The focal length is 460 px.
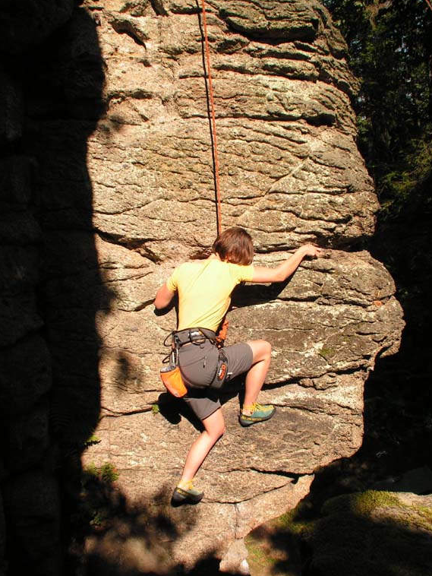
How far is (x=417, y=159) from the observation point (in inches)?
344

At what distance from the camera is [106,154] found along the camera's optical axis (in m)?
3.68

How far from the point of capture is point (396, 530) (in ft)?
10.3

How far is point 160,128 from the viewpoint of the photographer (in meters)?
3.75

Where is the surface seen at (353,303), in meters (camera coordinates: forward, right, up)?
(3.98, 1.19, -0.14)

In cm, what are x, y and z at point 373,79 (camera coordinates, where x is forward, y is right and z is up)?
(1028, 355, 468)

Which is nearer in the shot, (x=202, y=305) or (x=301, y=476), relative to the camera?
(x=202, y=305)

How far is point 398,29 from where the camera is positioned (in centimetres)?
903

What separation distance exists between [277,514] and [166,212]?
9.61ft

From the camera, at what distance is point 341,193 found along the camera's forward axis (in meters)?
3.94

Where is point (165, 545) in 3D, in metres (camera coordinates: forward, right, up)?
(3.89, -0.43, -2.19)

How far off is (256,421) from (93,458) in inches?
57.9

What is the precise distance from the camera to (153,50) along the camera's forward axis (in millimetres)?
3787

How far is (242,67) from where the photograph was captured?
12.5 ft

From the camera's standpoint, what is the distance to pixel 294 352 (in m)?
3.97

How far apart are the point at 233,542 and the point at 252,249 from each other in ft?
8.43

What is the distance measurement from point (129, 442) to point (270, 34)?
3.68m

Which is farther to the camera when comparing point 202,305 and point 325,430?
point 325,430

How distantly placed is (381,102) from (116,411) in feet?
31.7

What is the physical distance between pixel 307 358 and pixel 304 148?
1801 millimetres
